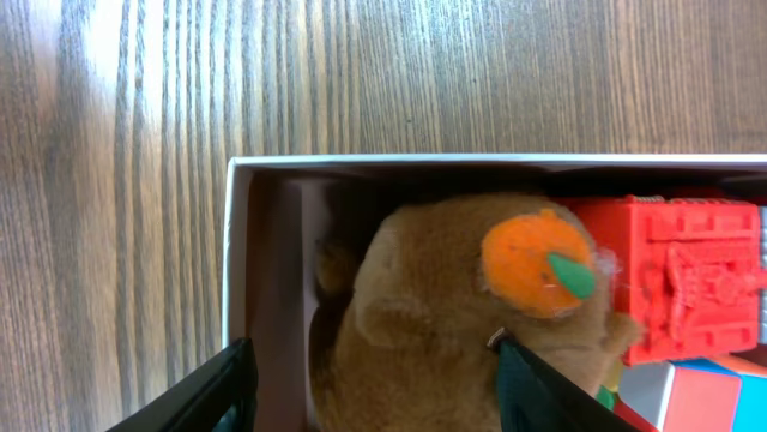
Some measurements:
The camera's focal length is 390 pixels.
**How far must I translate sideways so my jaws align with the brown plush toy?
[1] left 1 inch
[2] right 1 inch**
2

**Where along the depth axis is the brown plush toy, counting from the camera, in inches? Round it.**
4 inches

